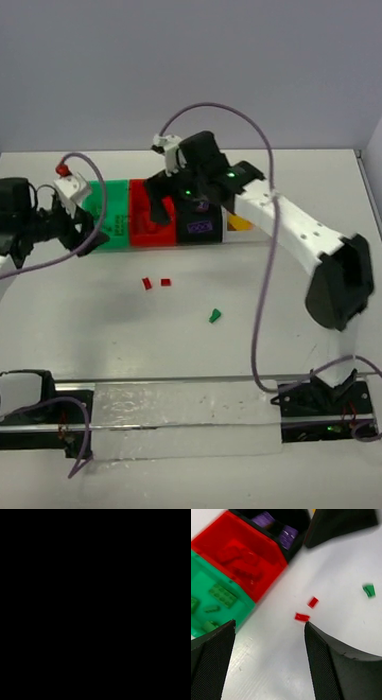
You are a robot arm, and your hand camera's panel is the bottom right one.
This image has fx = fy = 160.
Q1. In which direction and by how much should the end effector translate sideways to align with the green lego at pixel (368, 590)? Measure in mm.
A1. Right 235 mm

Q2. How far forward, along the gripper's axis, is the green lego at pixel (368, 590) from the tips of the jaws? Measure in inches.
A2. 7.7 in

